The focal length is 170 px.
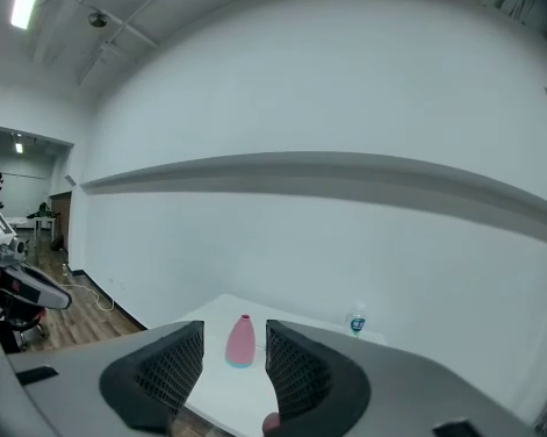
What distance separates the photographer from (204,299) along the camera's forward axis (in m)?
0.992

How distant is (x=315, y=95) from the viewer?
74.8 centimetres

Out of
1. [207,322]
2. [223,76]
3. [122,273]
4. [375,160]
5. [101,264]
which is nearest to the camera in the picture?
[207,322]

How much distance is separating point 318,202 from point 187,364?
836mm

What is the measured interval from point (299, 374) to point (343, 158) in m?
0.806

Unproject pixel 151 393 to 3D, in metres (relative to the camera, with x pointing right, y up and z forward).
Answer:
(-0.050, -0.078, 0.044)

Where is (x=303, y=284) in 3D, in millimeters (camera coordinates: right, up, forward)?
(152, -311, 822)

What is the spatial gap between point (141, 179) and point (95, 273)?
167.7 cm

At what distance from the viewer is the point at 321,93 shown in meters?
0.741

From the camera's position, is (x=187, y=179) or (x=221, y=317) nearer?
(x=221, y=317)

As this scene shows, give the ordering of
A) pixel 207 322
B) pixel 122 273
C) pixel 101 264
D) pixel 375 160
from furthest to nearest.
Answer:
1. pixel 101 264
2. pixel 122 273
3. pixel 375 160
4. pixel 207 322

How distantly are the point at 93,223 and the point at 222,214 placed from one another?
2.311 m

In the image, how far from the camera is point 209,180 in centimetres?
107.2

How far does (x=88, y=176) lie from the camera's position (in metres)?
1.589

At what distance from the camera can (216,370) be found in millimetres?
354

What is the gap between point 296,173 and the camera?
0.899m

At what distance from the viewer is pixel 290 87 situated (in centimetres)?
78.7

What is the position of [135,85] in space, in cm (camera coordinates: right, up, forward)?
(-141.5, 153.8, 134.7)

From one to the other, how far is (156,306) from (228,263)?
2.797ft

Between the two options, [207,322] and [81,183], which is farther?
[81,183]

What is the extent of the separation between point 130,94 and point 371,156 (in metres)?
2.315

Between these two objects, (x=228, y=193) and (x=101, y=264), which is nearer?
(x=228, y=193)

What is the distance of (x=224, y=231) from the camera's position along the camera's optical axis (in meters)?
0.994
